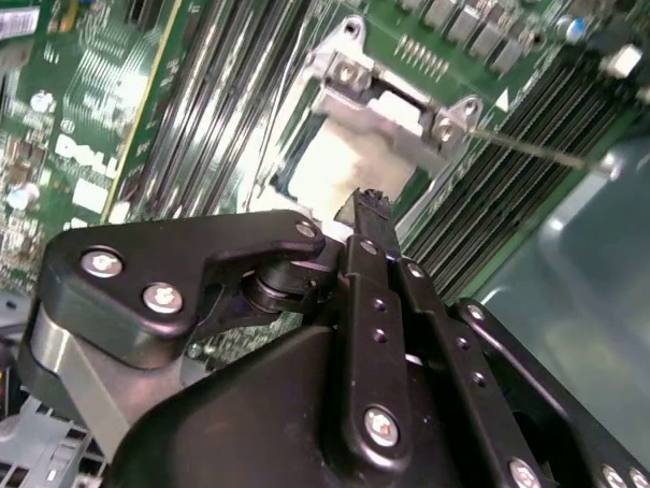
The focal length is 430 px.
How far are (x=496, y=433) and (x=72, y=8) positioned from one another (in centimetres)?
17.6

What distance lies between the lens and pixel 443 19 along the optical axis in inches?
5.80

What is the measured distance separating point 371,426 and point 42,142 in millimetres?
183

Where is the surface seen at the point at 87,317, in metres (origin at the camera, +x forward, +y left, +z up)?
(0.066, 0.037, -0.011)

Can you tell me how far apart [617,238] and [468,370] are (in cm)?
11.7

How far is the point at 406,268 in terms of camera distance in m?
0.12

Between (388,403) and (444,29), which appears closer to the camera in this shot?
(388,403)

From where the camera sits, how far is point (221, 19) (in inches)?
5.96

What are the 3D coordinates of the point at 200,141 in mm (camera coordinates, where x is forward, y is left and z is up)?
(174, 51, 42)

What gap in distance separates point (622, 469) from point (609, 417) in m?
0.06

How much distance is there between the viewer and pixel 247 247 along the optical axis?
0.10 meters

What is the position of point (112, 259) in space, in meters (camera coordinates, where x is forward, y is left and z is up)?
(0.073, 0.036, -0.003)

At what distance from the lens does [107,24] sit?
0.15 metres

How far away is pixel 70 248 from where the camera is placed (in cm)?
7.0

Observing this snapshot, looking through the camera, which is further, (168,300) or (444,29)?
(444,29)

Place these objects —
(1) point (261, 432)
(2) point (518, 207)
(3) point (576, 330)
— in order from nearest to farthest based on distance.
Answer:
(1) point (261, 432)
(3) point (576, 330)
(2) point (518, 207)

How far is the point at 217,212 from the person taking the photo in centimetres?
19.2

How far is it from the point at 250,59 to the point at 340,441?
141 mm

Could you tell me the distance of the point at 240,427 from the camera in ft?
0.20

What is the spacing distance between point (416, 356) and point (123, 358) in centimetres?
6.3

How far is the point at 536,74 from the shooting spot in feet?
0.53

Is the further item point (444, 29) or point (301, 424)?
point (444, 29)

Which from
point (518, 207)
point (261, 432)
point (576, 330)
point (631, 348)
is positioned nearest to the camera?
point (261, 432)
